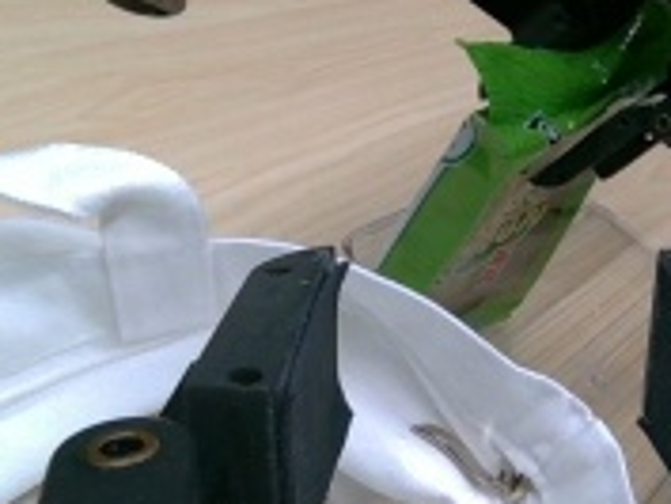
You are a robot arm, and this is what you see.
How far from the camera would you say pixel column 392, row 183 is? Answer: 42.4 cm
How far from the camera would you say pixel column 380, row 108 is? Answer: 47.6 cm
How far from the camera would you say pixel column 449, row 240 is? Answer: 26.3 cm
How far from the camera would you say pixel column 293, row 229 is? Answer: 37.7 cm
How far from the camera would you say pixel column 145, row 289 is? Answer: 20.1 cm
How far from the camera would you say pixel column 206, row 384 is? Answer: 8.1 cm
